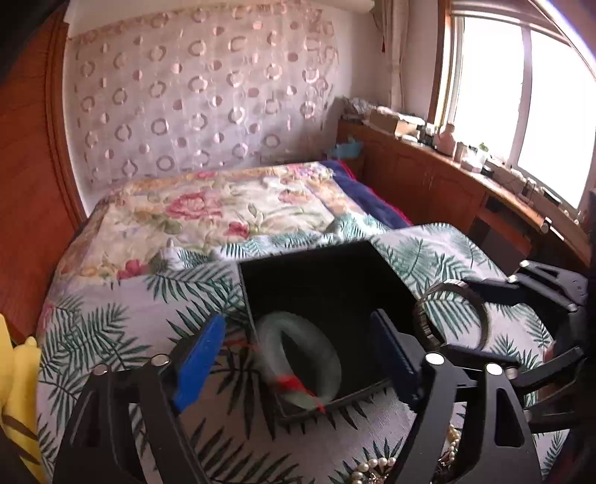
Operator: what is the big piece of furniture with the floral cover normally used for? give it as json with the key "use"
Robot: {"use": "sleeping or resting"}
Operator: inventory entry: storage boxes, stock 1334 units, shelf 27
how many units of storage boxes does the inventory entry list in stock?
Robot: the entry lists 1334 units in stock.
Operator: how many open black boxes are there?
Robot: just one
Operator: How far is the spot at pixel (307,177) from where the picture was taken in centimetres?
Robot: 121.1 cm
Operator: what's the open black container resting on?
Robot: it's resting on a pale cloth printed with green leaves.
